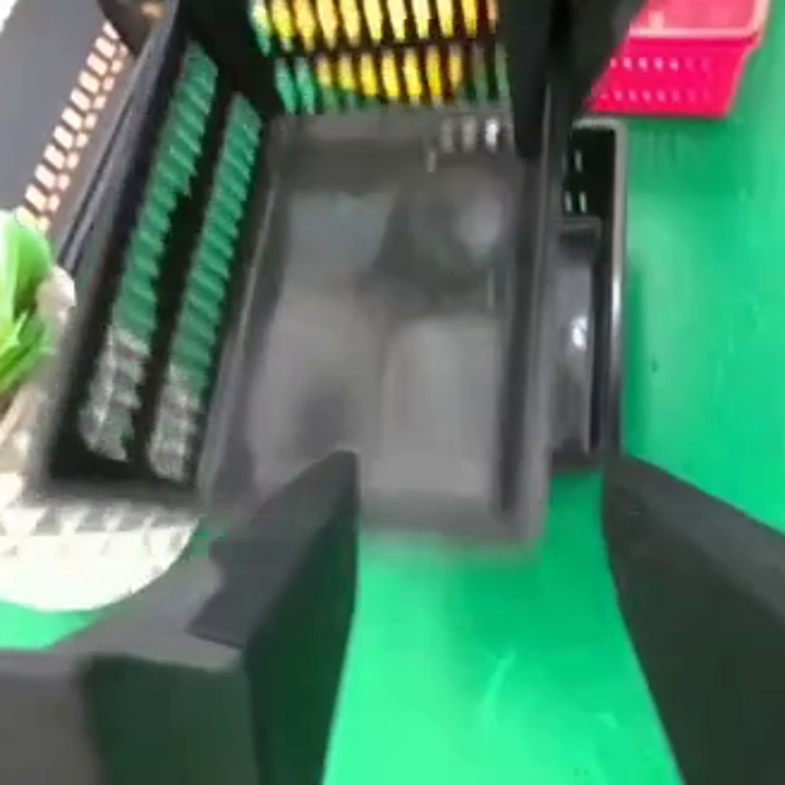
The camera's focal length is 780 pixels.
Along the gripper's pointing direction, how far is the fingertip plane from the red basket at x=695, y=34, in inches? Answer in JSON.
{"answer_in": 10.6}
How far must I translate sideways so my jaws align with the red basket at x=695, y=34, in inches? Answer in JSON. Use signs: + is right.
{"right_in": 4.5}
